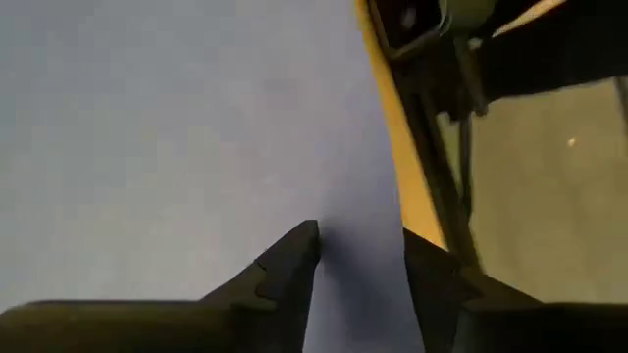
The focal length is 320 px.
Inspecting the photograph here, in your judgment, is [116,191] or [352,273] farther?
[116,191]

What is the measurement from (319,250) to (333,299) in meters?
0.017

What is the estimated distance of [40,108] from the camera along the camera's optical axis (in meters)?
0.135

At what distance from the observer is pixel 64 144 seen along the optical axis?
0.447 feet

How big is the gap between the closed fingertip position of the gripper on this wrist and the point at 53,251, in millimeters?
126

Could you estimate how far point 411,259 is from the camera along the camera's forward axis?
0.077m

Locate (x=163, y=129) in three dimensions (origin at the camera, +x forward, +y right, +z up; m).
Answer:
(0.134, -0.065, 0.021)

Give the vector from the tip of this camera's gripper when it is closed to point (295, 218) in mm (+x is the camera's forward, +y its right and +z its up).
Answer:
(6, -18, 5)

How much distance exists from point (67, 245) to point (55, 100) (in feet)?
0.206

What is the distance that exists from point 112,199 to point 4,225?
0.045 metres

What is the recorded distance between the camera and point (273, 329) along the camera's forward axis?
0.050 metres

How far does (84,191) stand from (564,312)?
164 mm

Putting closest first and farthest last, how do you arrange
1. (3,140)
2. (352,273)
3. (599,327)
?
1. (599,327)
2. (352,273)
3. (3,140)

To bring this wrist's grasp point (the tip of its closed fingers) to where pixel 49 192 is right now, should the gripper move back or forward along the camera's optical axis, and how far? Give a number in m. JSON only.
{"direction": "forward", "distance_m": 0.026}

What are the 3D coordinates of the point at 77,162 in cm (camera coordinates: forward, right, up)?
(13.7, -10.4, 0.8)

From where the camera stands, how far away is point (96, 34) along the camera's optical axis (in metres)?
0.136

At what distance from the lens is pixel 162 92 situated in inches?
5.25

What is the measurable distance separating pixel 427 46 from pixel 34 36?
0.570 feet

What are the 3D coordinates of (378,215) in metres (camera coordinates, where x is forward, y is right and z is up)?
(0.105, 0.020, -0.012)

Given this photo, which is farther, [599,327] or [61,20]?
[61,20]

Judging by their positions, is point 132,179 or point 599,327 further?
point 132,179

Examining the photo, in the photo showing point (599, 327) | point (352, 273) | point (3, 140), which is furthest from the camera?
point (3, 140)

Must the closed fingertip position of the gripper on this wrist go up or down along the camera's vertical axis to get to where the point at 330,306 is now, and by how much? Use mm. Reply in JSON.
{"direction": "down", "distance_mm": 23}

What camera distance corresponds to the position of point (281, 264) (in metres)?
0.071

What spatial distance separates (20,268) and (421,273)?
163 millimetres

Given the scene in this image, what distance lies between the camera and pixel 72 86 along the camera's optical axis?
0.447 feet

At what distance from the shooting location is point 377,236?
103mm
